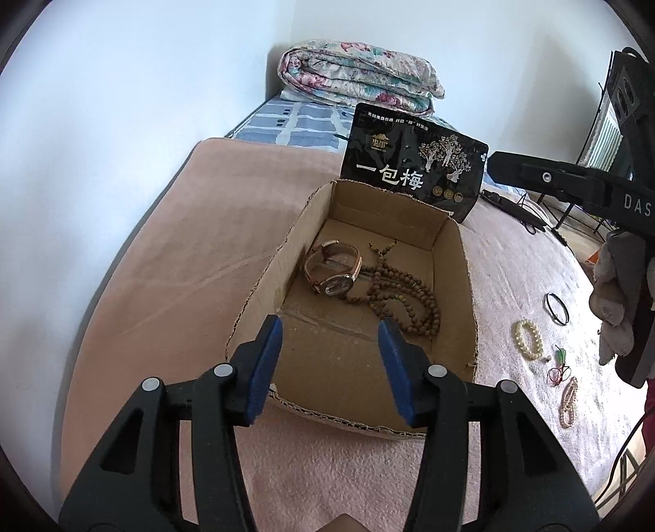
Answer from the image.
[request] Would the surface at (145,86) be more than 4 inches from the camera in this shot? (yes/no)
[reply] yes
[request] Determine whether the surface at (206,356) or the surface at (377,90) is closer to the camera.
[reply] surface at (206,356)
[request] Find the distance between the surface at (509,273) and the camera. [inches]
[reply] 13.2
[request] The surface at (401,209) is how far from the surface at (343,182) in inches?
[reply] 3.2
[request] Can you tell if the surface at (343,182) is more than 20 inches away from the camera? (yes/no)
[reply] no
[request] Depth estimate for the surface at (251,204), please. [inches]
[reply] 13.5
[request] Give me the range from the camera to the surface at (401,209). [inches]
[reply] 12.2
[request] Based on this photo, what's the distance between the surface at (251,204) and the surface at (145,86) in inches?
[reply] 9.7
